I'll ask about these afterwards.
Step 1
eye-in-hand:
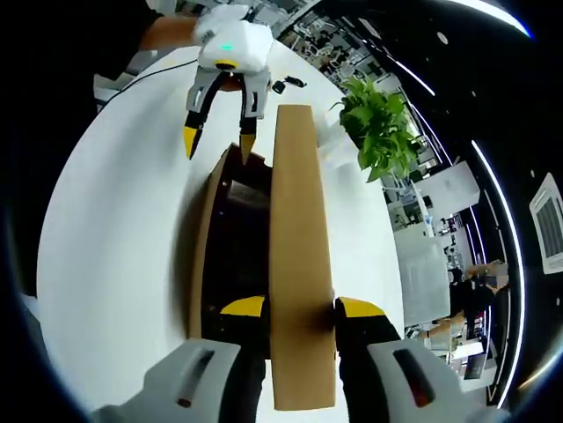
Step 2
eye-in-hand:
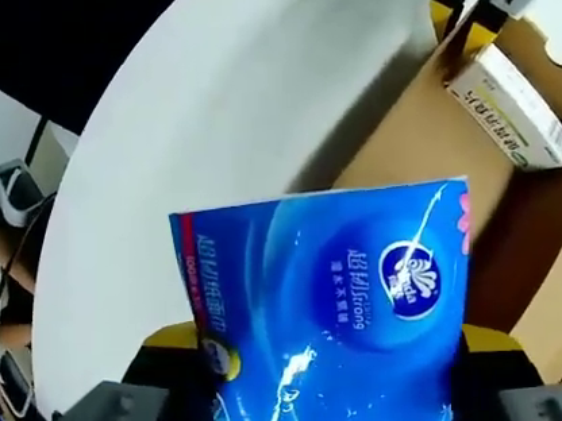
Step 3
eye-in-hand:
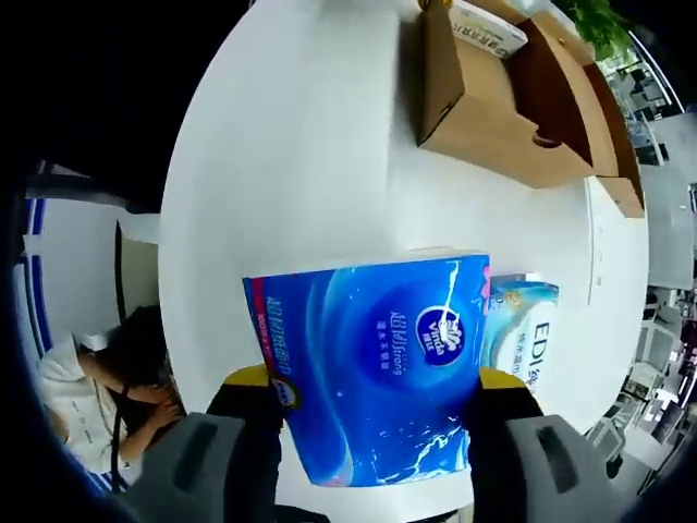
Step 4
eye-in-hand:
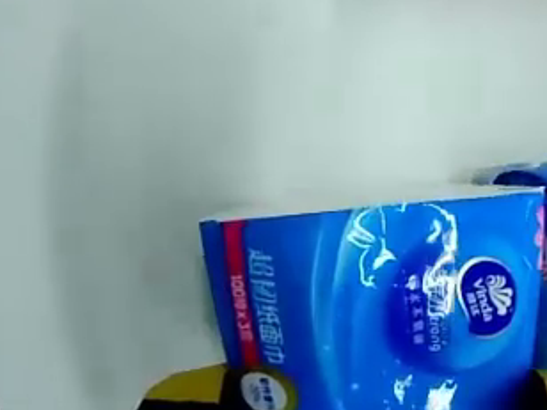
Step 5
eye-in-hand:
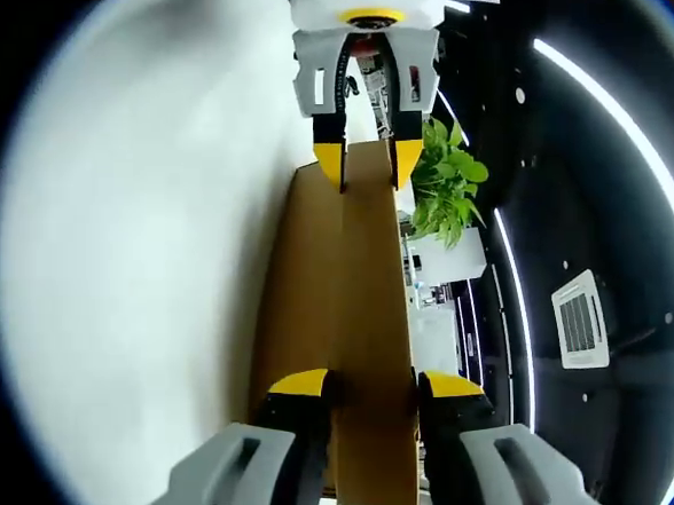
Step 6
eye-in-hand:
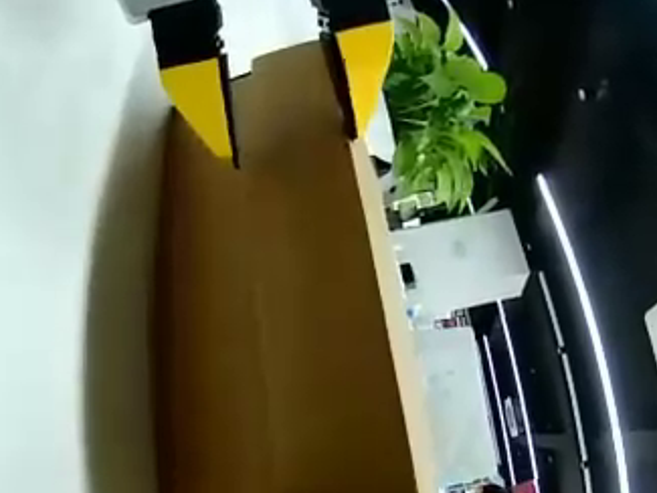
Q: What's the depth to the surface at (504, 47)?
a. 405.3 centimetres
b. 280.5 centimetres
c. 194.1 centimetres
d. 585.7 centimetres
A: a
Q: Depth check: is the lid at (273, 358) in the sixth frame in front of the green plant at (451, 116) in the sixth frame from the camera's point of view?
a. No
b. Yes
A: b
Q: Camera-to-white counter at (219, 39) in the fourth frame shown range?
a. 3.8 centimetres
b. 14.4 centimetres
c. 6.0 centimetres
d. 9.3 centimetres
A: b
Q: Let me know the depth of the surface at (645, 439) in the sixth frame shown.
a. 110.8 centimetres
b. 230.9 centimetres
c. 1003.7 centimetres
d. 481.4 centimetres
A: b
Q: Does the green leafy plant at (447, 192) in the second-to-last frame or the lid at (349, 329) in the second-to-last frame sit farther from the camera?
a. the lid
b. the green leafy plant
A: b
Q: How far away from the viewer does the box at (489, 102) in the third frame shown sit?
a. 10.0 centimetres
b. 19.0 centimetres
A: a
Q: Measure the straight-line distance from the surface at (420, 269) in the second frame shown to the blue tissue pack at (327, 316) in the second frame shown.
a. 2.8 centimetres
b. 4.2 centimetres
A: a
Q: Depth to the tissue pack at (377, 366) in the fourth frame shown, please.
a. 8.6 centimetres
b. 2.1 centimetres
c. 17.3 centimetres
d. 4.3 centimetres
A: a
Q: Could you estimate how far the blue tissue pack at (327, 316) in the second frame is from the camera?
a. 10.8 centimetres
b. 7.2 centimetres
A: b
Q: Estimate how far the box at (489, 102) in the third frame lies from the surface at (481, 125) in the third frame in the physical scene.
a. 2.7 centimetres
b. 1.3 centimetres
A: a
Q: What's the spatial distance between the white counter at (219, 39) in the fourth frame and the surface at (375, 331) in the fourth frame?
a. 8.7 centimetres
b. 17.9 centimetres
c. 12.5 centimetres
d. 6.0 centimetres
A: c
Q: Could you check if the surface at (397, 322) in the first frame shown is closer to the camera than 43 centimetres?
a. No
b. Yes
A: a
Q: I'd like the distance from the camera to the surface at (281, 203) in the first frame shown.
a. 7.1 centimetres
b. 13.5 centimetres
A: b
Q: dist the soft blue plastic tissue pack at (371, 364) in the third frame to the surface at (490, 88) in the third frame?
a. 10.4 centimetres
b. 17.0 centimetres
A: b
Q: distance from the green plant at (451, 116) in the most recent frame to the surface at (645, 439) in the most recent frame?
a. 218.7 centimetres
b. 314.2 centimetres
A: b
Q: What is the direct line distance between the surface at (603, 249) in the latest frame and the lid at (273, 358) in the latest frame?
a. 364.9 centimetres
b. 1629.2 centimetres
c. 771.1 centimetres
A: a
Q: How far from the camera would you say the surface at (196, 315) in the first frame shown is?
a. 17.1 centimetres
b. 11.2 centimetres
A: a
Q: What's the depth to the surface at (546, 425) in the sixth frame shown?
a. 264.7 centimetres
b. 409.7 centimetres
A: b
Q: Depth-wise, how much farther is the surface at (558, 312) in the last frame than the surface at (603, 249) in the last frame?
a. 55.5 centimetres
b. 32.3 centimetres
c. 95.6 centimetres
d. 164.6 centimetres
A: c
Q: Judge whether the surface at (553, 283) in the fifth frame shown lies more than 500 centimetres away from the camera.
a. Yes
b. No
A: b
